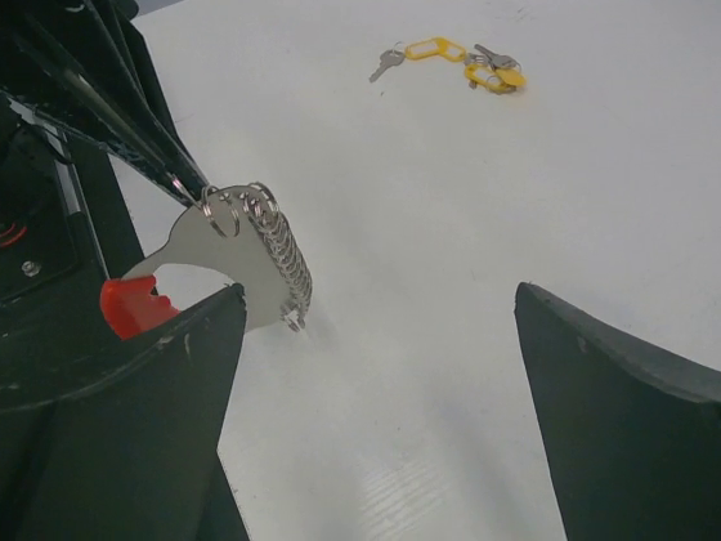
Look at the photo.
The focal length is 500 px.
(1) How far past the fingertips, in the pointing direction, is the yellow-tagged keys seen at (466,58)?
Solution: 404 mm
(2) To get my fingers lined up with the yellow-tagged keys seen at (466,58), which way and how far do I move sideways?
Solution: right: 89 mm
